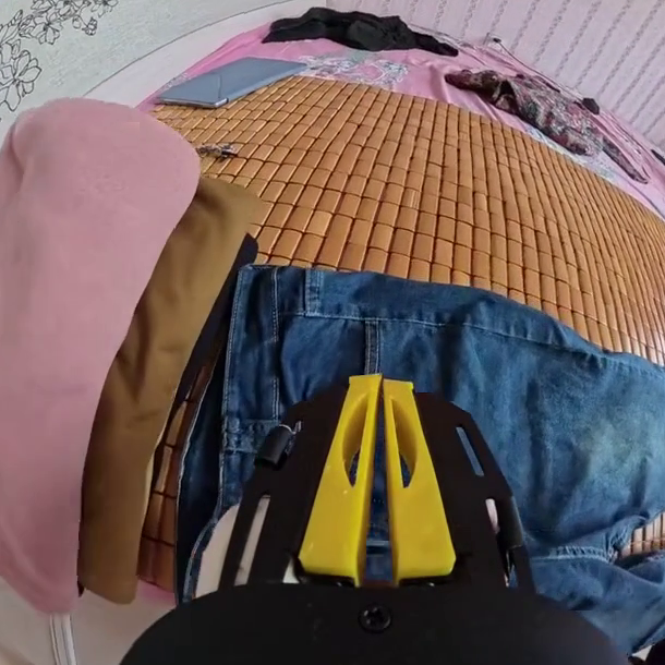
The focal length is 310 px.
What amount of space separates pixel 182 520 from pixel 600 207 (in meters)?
0.756

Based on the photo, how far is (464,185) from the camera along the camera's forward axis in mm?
370

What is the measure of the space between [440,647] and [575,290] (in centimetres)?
41.0

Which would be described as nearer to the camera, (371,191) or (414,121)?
(371,191)

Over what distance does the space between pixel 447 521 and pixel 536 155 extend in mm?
665

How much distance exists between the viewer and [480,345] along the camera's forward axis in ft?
0.806

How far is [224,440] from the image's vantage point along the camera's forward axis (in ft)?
0.697

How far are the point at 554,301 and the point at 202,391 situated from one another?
1.227ft

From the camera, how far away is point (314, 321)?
0.248 m

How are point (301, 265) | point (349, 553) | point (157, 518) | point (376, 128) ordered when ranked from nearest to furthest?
point (349, 553) < point (157, 518) < point (301, 265) < point (376, 128)

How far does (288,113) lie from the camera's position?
0.440 meters

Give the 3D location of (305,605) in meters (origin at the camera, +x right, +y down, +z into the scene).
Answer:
(-0.007, 0.049, 0.042)

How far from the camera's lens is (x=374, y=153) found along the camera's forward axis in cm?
39.0

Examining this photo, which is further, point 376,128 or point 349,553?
point 376,128

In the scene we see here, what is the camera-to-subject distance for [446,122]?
46.6 centimetres

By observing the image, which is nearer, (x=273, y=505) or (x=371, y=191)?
(x=273, y=505)

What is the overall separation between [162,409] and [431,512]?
0.587 feet

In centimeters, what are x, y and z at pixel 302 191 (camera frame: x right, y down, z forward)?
(-3.9, -16.7, 34.9)

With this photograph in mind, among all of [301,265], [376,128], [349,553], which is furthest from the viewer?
[376,128]

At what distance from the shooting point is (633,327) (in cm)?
29.4

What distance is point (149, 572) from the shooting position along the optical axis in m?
0.172

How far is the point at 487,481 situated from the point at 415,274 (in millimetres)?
251

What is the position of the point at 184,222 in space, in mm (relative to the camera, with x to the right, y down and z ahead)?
(-104, -77, 199)
